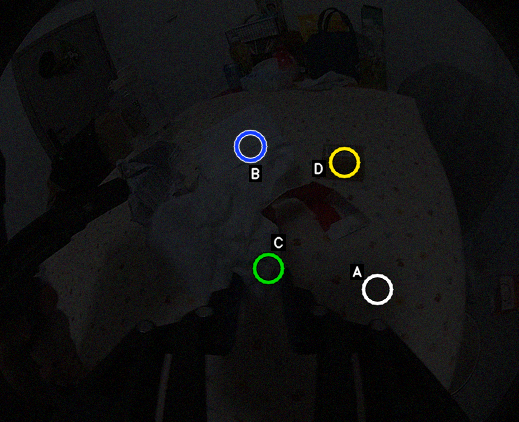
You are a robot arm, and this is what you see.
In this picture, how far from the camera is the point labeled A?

about 4.9 inches

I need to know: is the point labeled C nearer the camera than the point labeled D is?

yes

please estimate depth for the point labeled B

about 7.2 inches

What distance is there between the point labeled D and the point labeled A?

about 5.0 inches

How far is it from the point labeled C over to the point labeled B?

about 4.9 inches

